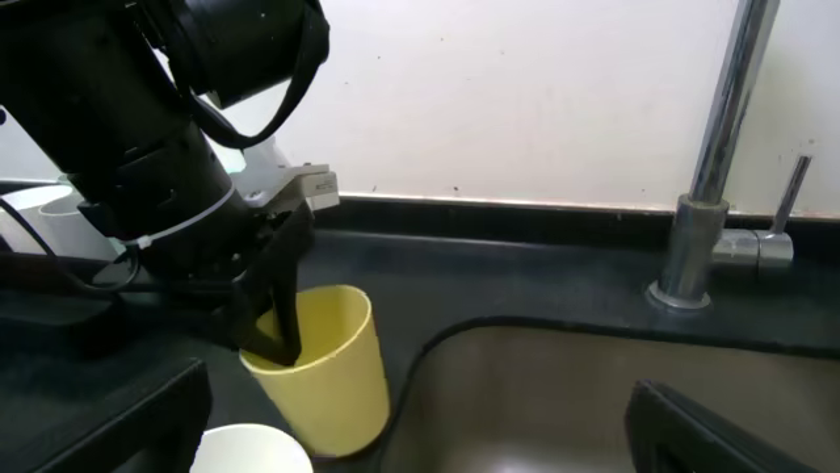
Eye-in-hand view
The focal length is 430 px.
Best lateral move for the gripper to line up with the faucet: right.
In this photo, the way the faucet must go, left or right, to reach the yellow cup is left.
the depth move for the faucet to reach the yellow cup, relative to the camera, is closer
